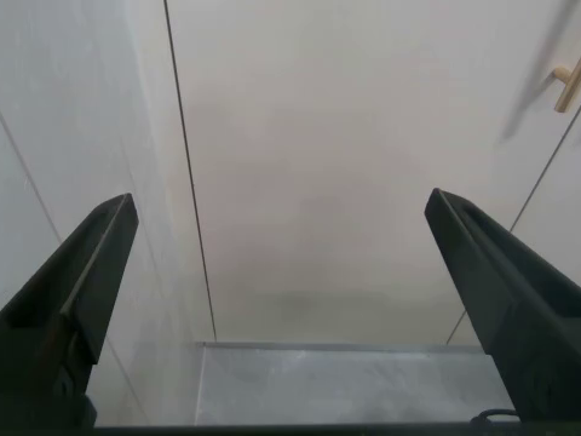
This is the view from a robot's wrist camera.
1. I want to know how far the surface at column 245, row 378 is from the camera. Report lengths in inches. Number only.
29.6
2. Distance between the surface at column 328, row 382 and the surface at column 309, row 405 please
Report lengths in inches. Number only.
2.3
3. Estimate the camera's range to the surface at column 328, row 382. Report lengths in inches. Number only.
30.0
4. Please tell me the depth of the surface at column 317, row 416 as seen from the camera. Report lengths in inches. Number only.
28.5
5. Tell me the distance from the viewpoint to the surface at column 367, row 401. Report lengths in inches. Number only.
29.6
